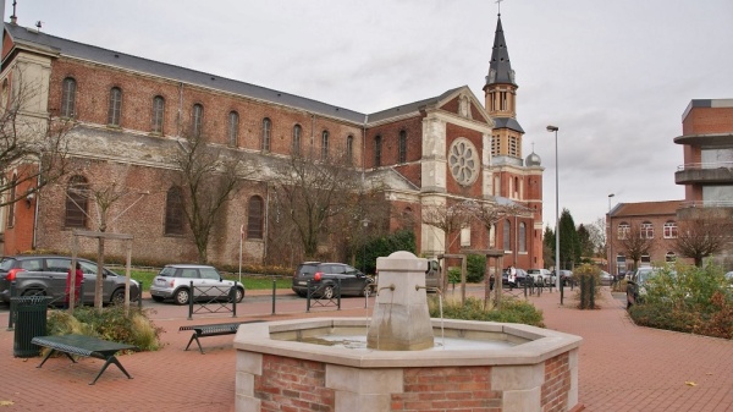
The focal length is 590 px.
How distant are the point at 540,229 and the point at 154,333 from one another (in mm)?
67183

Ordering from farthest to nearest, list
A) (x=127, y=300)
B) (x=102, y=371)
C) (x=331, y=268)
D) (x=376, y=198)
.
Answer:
1. (x=376, y=198)
2. (x=331, y=268)
3. (x=127, y=300)
4. (x=102, y=371)

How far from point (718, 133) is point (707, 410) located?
46396 mm

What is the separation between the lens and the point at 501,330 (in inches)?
346

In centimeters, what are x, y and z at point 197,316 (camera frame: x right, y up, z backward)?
(-494, -321, -1722)

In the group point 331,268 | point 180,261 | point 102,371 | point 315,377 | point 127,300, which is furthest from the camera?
point 180,261

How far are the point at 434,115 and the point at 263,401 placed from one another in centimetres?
4032

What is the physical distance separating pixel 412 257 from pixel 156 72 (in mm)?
35066

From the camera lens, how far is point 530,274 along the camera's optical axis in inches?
1818

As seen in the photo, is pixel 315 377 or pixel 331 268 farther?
pixel 331 268

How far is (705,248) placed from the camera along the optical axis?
4006cm

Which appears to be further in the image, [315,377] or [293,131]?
[293,131]

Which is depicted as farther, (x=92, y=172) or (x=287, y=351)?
(x=92, y=172)

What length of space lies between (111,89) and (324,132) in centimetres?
1661

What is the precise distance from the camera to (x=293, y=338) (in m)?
8.58

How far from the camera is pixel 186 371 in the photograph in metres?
9.34

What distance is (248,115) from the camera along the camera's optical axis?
138 feet

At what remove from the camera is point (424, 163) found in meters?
44.8

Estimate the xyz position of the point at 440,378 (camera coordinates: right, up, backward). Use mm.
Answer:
(692, -1612, -5516)

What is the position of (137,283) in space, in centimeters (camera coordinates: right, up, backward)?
(-732, -246, -1884)

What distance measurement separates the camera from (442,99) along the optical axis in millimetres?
45750

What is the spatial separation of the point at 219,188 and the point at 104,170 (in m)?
6.01

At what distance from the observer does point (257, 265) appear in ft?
111
